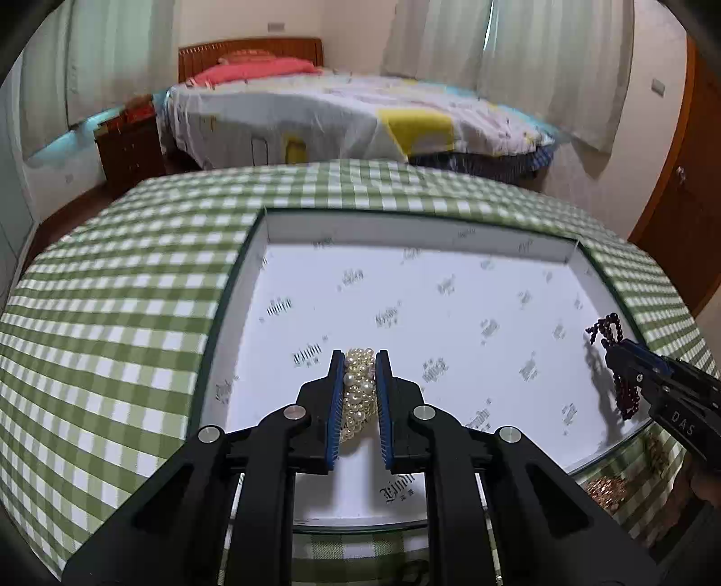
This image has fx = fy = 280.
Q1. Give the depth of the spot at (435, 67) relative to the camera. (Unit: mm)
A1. 1339mm.

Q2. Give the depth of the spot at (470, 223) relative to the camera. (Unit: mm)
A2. 232mm.

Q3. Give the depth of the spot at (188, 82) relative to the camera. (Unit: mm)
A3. 1247mm.

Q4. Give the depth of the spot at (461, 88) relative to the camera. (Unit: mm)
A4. 1323mm.

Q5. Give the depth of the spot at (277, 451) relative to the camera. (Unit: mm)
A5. 61mm.

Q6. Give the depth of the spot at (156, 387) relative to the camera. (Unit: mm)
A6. 130mm.

